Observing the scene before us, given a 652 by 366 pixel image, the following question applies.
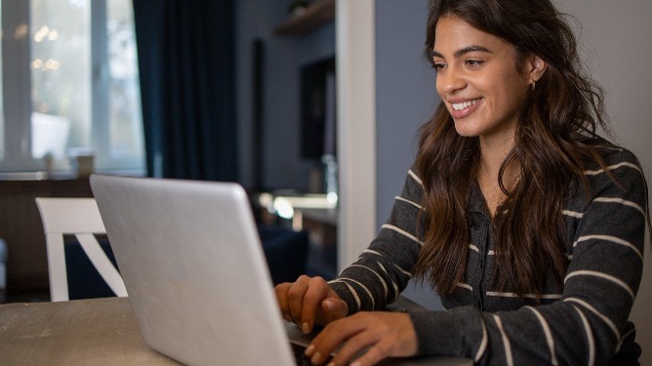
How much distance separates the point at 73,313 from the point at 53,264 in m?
0.48

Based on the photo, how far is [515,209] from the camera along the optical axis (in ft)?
3.90

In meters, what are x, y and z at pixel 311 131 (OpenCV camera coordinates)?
(-0.10, -0.37, 5.17)

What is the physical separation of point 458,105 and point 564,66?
8.1 inches

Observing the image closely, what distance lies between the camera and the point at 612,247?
3.27ft

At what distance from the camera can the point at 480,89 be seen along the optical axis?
1.25m

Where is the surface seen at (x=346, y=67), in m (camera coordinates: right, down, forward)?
(0.07, -0.42, 2.65)

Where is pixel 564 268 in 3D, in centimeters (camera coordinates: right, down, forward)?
(38, 14, 115)

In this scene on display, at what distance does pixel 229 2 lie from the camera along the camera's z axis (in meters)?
5.47

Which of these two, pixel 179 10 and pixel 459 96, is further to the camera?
pixel 179 10

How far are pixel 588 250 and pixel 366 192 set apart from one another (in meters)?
1.68

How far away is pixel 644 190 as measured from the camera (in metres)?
1.09

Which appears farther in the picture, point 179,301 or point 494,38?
point 494,38

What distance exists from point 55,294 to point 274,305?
110cm

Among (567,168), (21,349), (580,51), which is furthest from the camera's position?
(580,51)

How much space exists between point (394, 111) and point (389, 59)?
0.19 meters

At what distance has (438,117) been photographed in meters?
1.42

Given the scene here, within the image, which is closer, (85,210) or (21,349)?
(21,349)

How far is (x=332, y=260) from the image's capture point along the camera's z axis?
3.86 m

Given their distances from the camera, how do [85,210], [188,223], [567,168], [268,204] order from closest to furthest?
[188,223] → [567,168] → [85,210] → [268,204]

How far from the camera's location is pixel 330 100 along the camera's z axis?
471 centimetres

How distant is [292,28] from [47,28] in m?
1.77

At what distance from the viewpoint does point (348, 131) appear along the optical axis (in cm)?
265
